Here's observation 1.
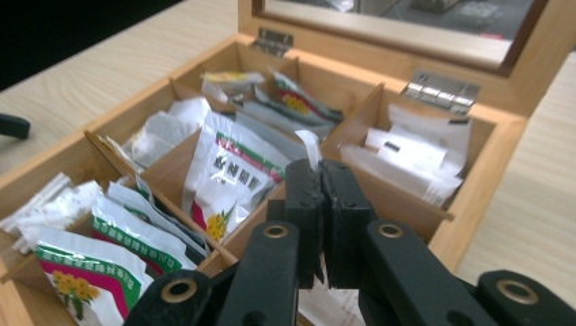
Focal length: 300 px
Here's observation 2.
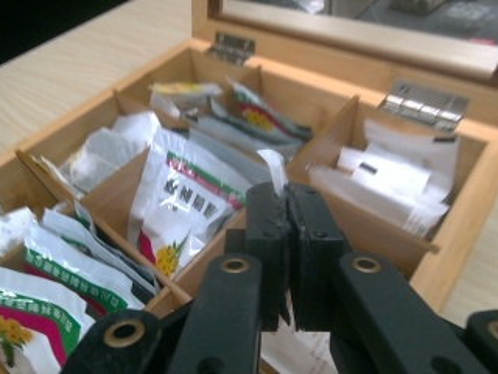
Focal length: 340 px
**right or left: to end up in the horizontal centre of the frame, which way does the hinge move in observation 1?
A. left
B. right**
A.

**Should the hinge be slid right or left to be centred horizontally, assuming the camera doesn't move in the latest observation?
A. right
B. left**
B.

